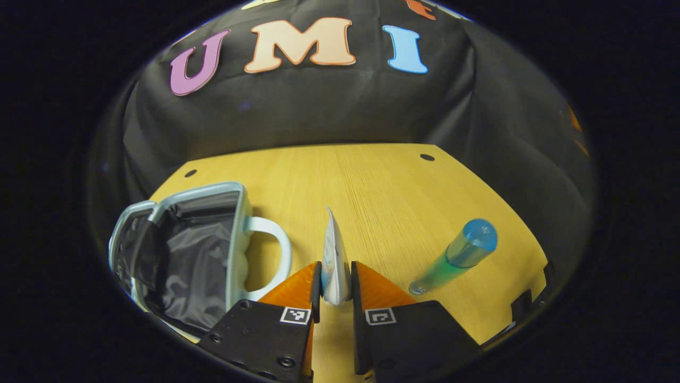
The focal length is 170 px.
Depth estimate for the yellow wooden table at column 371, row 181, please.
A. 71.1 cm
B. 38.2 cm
B
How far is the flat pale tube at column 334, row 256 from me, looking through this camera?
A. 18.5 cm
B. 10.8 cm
B
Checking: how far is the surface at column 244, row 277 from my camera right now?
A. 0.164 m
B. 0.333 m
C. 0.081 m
A
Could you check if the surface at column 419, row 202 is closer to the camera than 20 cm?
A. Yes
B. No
B
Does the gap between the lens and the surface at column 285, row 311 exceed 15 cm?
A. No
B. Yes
A
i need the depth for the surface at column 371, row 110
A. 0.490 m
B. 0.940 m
A
